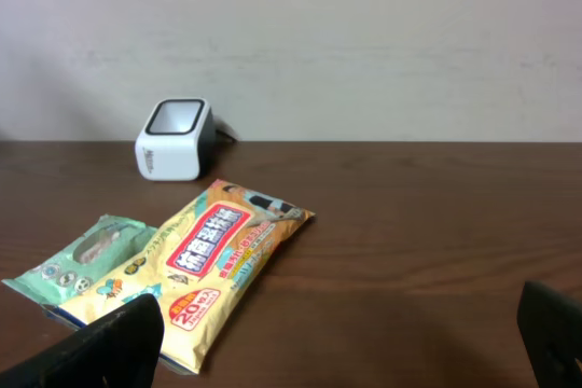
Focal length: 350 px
1. How much space is there between your fingertips and the packet at (115,238) (metres)? Digits only.
0.308
